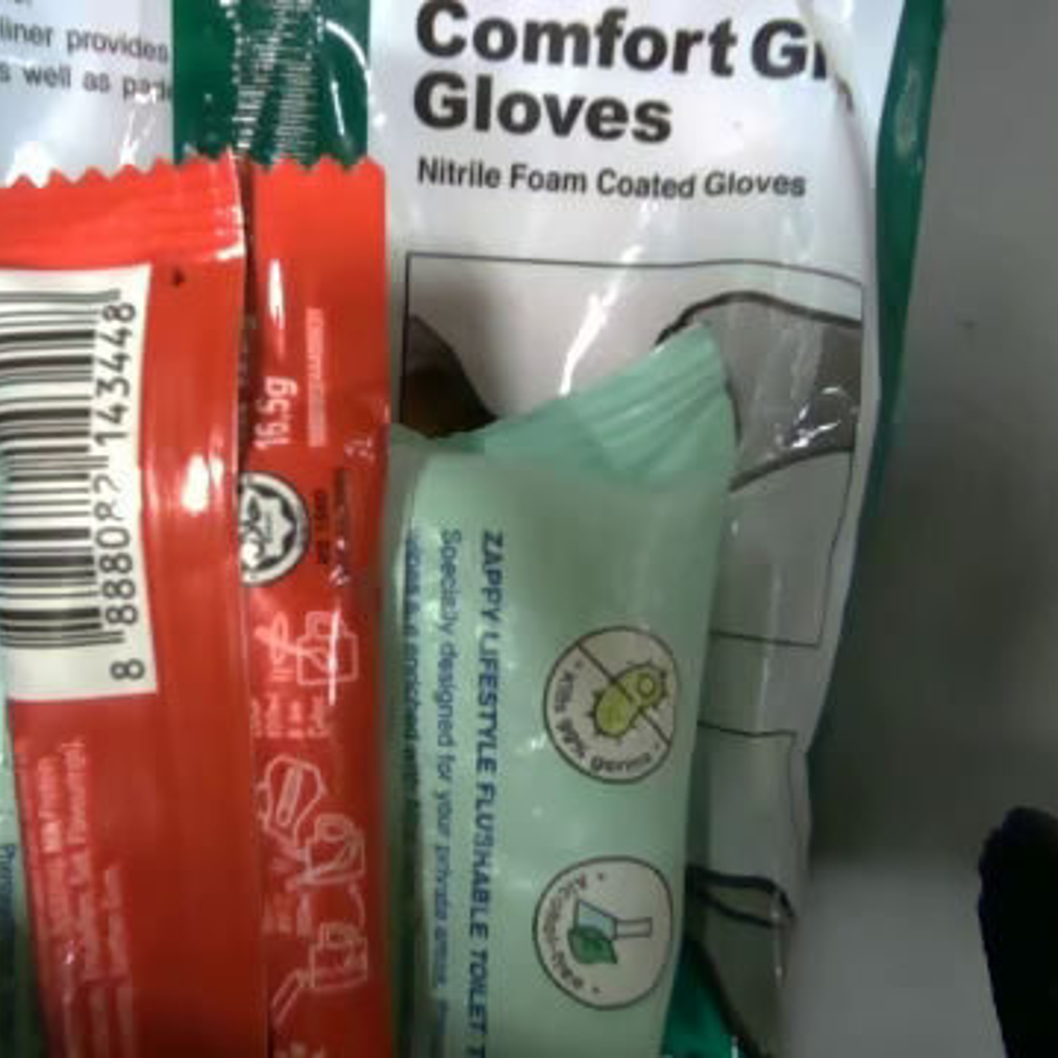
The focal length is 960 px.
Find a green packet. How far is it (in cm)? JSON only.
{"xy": [553, 509], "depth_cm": 7.7}
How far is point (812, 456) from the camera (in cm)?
9.6
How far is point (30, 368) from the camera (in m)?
0.071
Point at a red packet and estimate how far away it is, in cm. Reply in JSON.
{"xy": [95, 260], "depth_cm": 7.2}
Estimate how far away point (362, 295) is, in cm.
7.2
